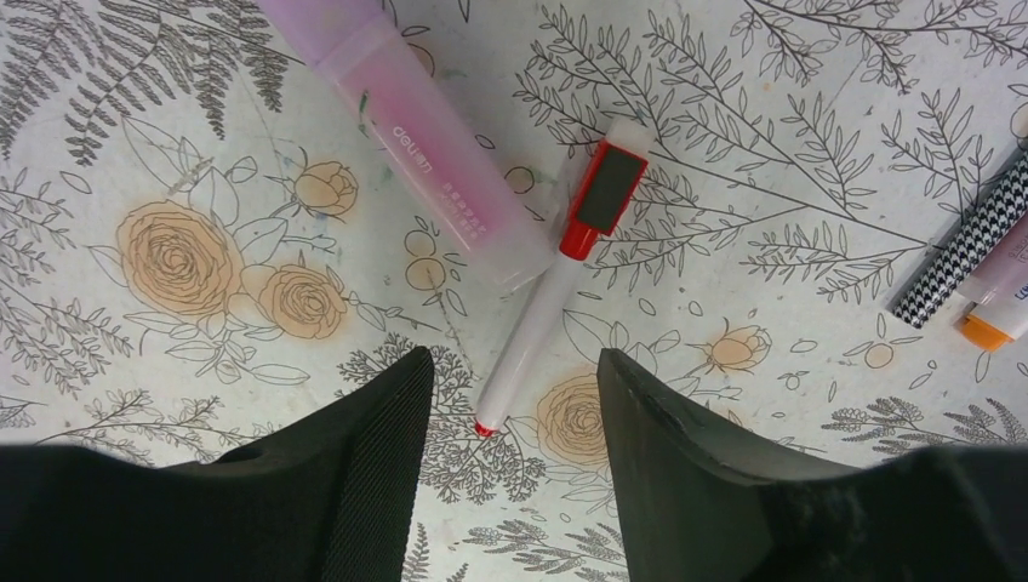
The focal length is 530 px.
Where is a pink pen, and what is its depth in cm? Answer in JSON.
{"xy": [348, 43], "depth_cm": 12.4}
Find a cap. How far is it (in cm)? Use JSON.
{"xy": [980, 332], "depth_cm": 15.9}
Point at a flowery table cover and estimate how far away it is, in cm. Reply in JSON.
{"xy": [229, 266], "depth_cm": 16.7}
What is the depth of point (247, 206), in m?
0.159
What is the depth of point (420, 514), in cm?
20.6
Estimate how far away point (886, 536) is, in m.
0.038
